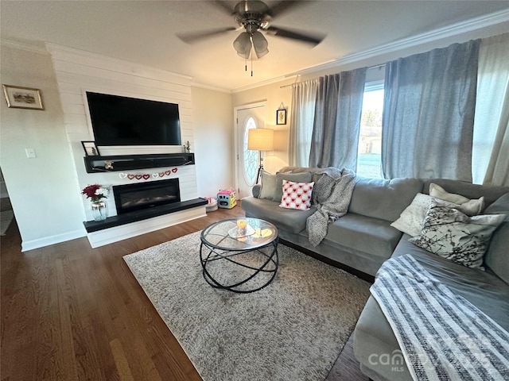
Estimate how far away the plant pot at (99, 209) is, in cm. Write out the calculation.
Edges: (99, 201), (99, 221)
Physical size ≈ 27.3 cm
Size in pixels = 221 - 201 = 20 px
Focal length ≈ 200 px
Distance from the camera = focal length × physical size / size in pixels = 200 × 27.3 / 20 = 273.0 cm
